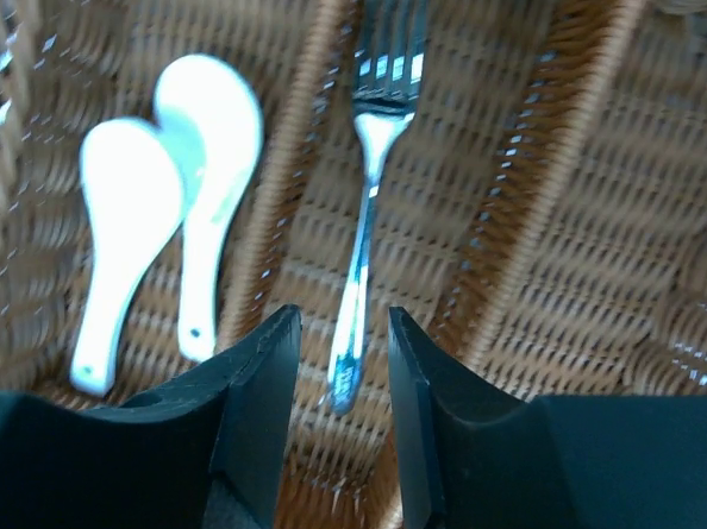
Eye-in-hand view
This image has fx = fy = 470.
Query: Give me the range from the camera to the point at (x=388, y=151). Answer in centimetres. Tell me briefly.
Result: Measured from the camera, the point at (x=388, y=151) is 20.1 cm away.
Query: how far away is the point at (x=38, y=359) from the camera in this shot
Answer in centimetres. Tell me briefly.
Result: Measured from the camera, the point at (x=38, y=359) is 21.9 cm away.
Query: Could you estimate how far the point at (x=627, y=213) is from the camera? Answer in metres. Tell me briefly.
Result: The distance from the camera to the point at (x=627, y=213) is 0.203 m.
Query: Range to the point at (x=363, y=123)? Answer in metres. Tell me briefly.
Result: The point at (x=363, y=123) lies at roughly 0.197 m from the camera.
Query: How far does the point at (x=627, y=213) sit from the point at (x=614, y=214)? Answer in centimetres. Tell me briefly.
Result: The estimated distance from the point at (x=627, y=213) to the point at (x=614, y=214) is 0.6 cm.
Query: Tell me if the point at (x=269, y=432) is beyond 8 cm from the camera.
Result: Yes
